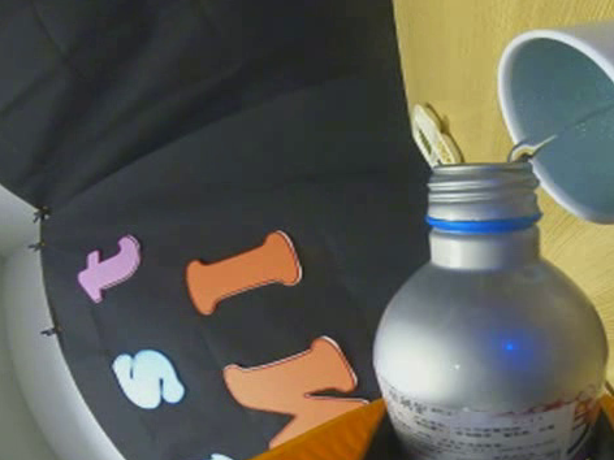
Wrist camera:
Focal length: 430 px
Query: Along the viewing direction, how far away is the bottle near (492, 352), in centimeters? Format: JSON
Result: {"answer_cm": 7.9}
Query: What depth would a depth sensor at the camera report for pixel (576, 72), in centimeters? Format: JSON
Result: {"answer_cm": 9.4}
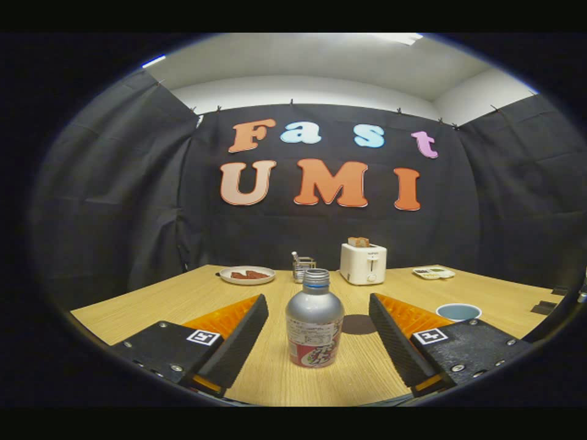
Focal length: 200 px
Query: Along the viewing direction, how far away is pixel (413, 329), in centimeters? Format: JSON
Result: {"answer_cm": 7.2}
Query: What depth would a depth sensor at the camera report for the upright metal bottle near (315, 327), in centimeters? Format: JSON
Result: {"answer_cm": 17.3}
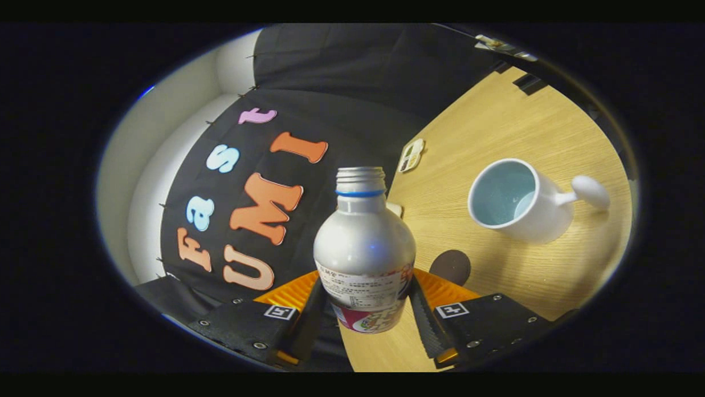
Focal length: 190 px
Query: Along the viewing direction, how far away is the bottle near (365, 249), in centimeters? Format: JSON
Result: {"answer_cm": 8.9}
Query: What depth would a depth sensor at the camera report for the dark round coaster near (451, 266), in centimeters? Format: JSON
Result: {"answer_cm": 20.4}
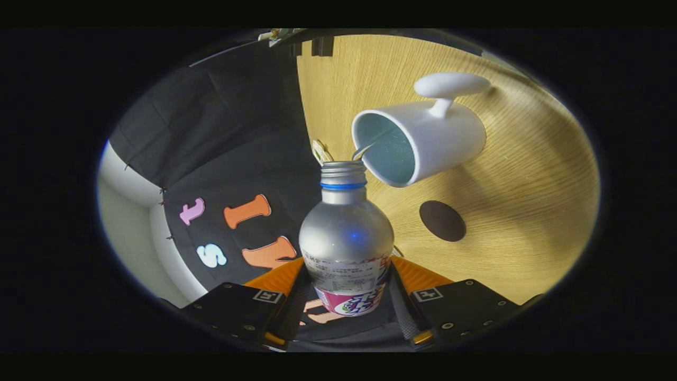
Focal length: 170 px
Query: Along the viewing direction, how far away is the silver bottle near (347, 238), in centimeters? Format: JSON
Result: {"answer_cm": 8.9}
Query: What depth would a depth sensor at the camera report for the white cup near (423, 140), in centimeters? Format: JSON
Result: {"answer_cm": 7.4}
